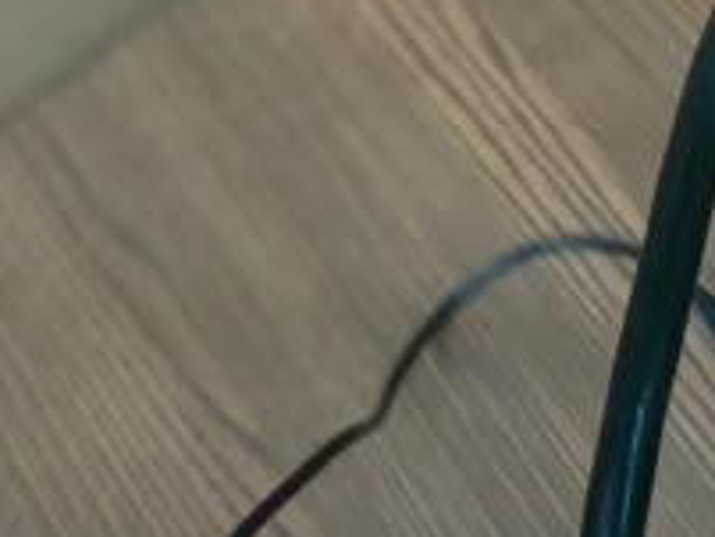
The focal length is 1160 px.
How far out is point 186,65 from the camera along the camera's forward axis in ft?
1.668

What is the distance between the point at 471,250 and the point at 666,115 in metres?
0.089

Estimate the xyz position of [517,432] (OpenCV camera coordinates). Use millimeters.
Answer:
(57, 58, 407)

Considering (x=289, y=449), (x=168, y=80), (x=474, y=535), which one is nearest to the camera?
(x=474, y=535)

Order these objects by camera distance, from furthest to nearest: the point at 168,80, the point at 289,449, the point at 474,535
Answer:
the point at 168,80
the point at 289,449
the point at 474,535

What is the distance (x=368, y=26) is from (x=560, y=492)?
0.207m

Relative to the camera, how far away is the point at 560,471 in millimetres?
397

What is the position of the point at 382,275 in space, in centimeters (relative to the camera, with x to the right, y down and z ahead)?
(1.1, 0.3, 44.5)

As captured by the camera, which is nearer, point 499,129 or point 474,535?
point 474,535

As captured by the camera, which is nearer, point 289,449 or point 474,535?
point 474,535

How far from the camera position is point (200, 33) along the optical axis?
51.1 centimetres

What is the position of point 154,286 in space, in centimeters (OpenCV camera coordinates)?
(-7.6, 0.7, 48.0)

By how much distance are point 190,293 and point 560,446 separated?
0.526ft

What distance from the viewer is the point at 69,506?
46.2cm

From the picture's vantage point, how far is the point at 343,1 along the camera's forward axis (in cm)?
49.2

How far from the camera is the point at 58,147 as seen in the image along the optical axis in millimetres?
518

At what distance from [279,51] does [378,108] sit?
0.175ft

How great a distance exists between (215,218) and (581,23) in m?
0.164

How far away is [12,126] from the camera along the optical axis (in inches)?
20.87

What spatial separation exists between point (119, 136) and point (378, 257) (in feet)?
0.425

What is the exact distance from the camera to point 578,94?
17.33 inches

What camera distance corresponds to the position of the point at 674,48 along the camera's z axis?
16.97 inches
